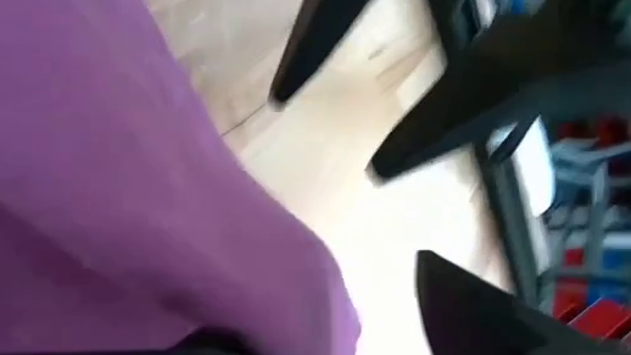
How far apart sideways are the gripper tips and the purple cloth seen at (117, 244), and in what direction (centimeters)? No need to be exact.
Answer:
left 8
